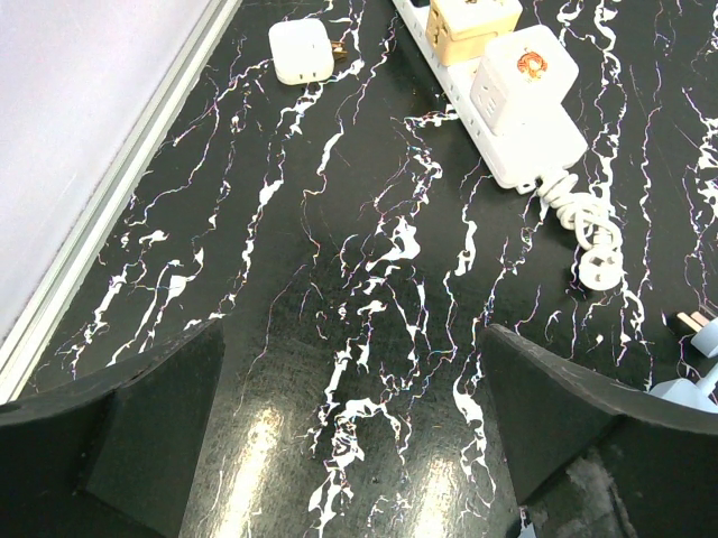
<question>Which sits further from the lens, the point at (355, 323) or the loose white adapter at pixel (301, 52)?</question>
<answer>the loose white adapter at pixel (301, 52)</answer>
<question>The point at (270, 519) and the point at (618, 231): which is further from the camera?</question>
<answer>The point at (618, 231) is farther.</answer>
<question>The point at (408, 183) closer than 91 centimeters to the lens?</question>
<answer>Yes.</answer>
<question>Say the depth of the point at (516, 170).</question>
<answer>I'd estimate 36.8 centimeters.</answer>
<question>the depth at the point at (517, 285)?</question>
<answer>35.9 centimeters from the camera.</answer>
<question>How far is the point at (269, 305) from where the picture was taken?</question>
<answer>34.6 centimeters from the camera.</answer>
